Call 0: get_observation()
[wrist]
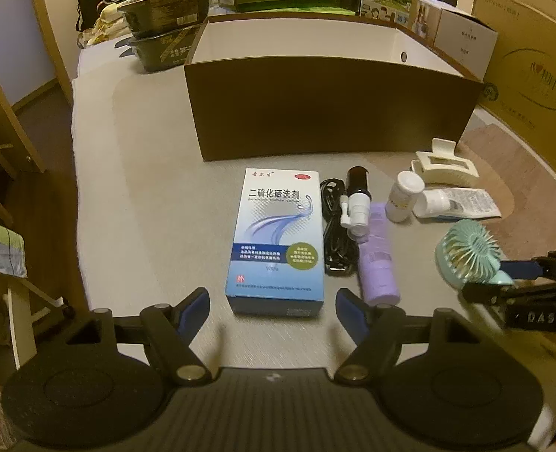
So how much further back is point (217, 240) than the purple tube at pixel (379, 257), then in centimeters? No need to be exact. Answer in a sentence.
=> Subtracting the depth of the purple tube at pixel (379, 257) from that of point (217, 240) gives 4 cm.
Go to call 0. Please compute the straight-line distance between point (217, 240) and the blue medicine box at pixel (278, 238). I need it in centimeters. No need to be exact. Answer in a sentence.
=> The Euclidean distance from point (217, 240) to the blue medicine box at pixel (278, 238) measures 7 cm.
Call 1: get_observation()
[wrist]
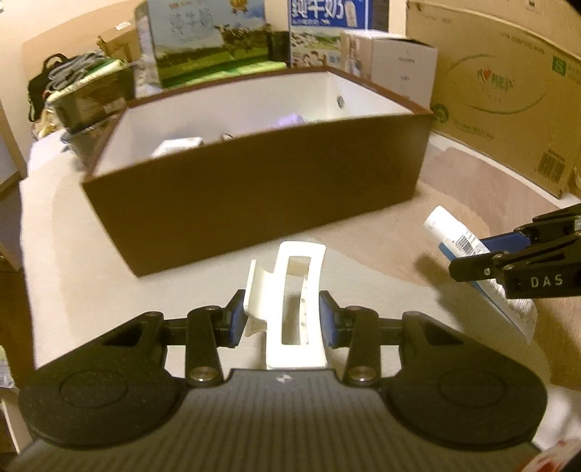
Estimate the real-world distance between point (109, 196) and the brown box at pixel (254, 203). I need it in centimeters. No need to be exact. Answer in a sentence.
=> Point (109, 196) and the brown box at pixel (254, 203) sit about 12 cm from each other.
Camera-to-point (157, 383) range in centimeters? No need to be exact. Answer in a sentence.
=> Point (157, 383) lies at roughly 5 cm from the camera.
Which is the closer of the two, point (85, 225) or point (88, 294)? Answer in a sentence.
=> For point (85, 225) versus point (88, 294), closer to the camera is point (88, 294).
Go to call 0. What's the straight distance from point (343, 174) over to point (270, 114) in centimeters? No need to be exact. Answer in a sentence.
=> The 3D distance between point (343, 174) and point (270, 114) comes to 10 cm.
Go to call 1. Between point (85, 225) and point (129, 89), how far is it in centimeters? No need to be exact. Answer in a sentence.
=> The direct distance between point (129, 89) and point (85, 225) works out to 30 cm.
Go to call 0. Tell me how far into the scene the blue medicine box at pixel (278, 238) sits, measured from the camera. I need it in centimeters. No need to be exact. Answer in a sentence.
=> The camera sees the blue medicine box at pixel (278, 238) at a depth of 20 cm.
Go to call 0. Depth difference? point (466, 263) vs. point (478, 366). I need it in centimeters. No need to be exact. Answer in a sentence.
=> Behind point (478, 366), at a greater camera distance, sits point (466, 263), by 15 cm.
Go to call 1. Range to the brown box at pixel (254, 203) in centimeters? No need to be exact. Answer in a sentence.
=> The scene depth at the brown box at pixel (254, 203) is 24 cm.
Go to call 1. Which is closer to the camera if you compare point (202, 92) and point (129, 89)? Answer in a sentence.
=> In the depth comparison of point (202, 92) and point (129, 89), the closer one is point (202, 92).
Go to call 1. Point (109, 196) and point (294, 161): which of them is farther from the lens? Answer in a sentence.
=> Of point (109, 196) and point (294, 161), the camera is farther from point (294, 161).
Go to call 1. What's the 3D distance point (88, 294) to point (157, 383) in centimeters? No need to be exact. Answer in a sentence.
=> The 3D distance between point (88, 294) and point (157, 383) comes to 25 cm.
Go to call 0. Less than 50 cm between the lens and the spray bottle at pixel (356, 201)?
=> yes
